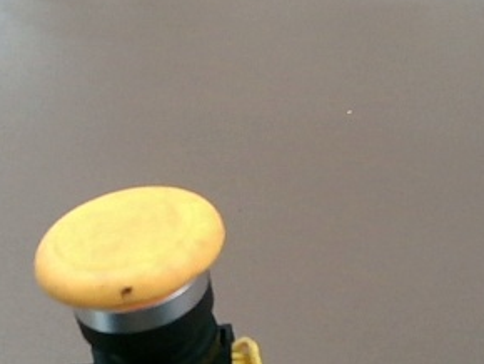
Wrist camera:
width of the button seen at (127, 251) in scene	3.8 cm
